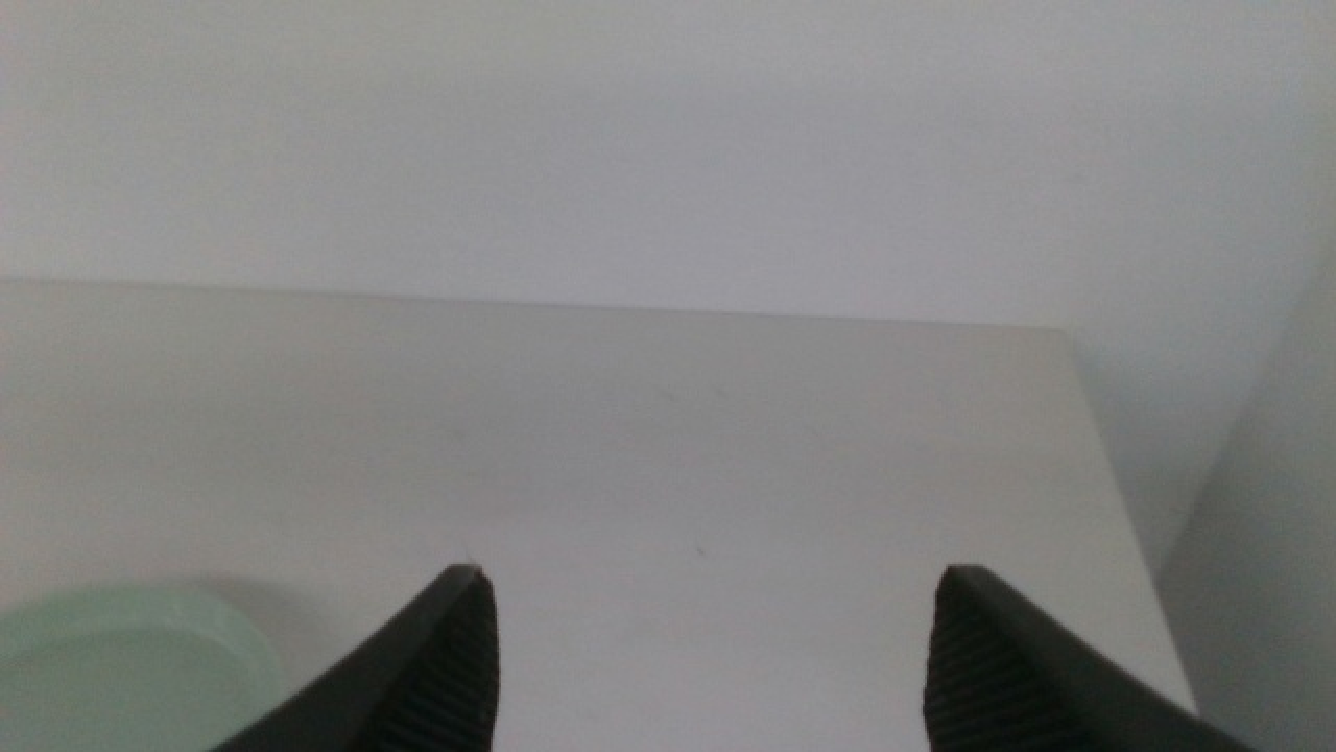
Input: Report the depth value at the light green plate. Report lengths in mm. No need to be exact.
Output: about 436 millimetres
